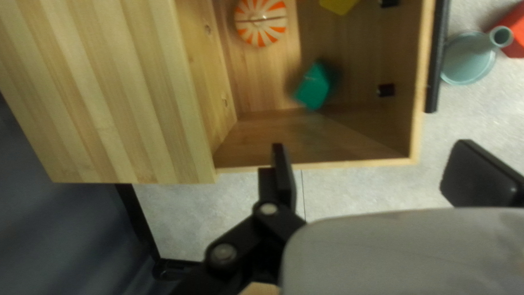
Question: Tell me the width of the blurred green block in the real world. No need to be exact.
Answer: 33 mm

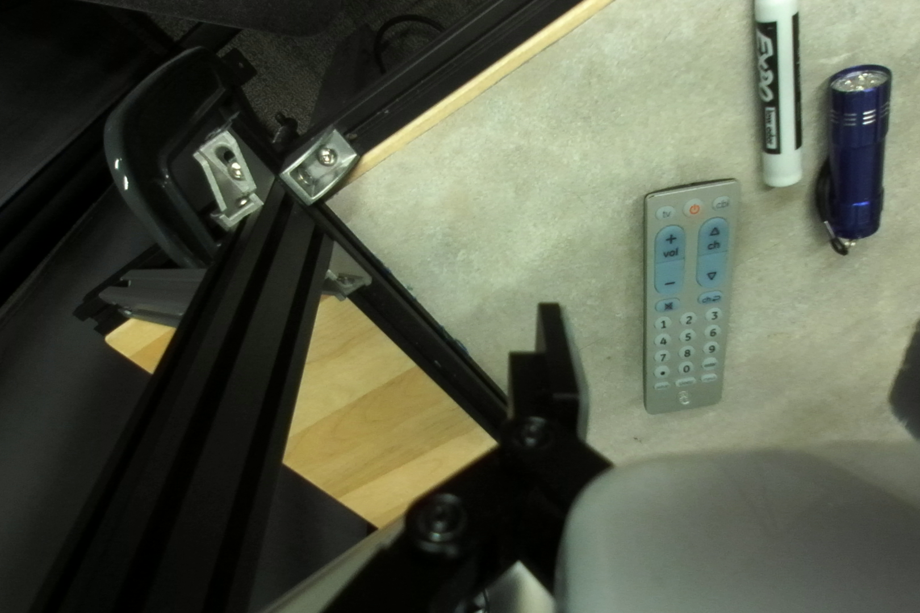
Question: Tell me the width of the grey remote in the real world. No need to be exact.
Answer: 49 mm

